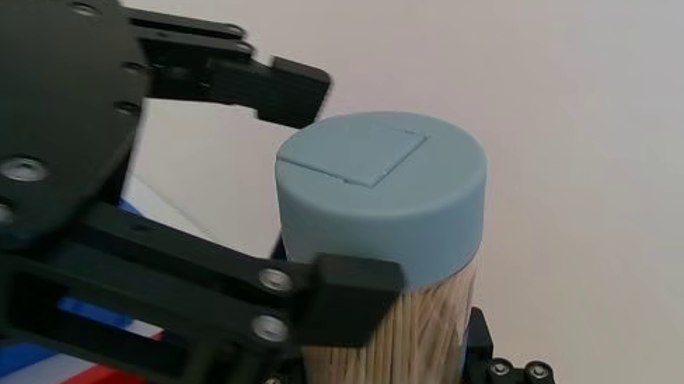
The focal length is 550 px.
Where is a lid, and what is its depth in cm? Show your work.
Pixel: (381, 184)
Edge pixels: (277, 191), (483, 205)
Size in pixels = √((483 - 277)² + (205 - 191)²) = 206 px
Real size ≈ 4.4 cm
Distance = focal length · real size / size in pixels = 550 · 4.4 / 206 = 11.7 cm
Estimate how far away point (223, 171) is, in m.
0.568
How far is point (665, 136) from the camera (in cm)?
38.5
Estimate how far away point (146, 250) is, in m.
0.086
